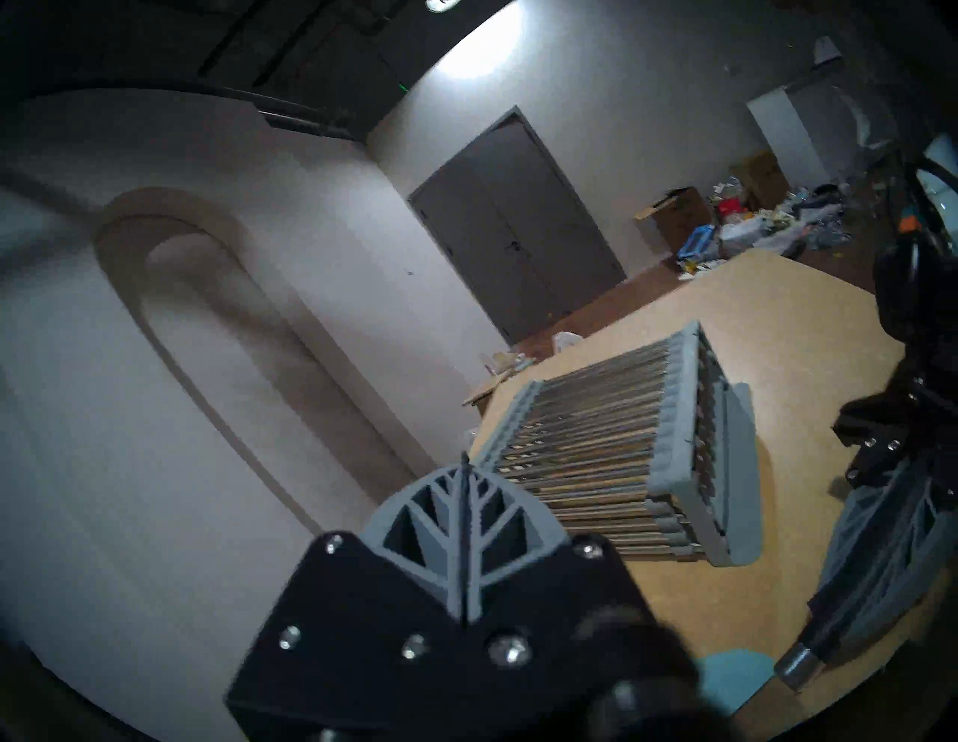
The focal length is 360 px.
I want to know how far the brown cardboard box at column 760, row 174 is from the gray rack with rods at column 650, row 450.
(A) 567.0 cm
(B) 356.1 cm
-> (B) 356.1 cm
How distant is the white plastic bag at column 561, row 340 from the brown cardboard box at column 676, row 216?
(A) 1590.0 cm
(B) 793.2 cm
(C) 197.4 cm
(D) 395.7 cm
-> (C) 197.4 cm
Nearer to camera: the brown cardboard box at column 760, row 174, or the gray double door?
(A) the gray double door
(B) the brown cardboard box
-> (B) the brown cardboard box
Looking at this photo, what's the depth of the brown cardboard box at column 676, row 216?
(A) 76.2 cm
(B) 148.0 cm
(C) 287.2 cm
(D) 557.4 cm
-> (C) 287.2 cm
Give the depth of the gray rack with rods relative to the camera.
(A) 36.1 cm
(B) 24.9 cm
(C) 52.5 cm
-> (B) 24.9 cm
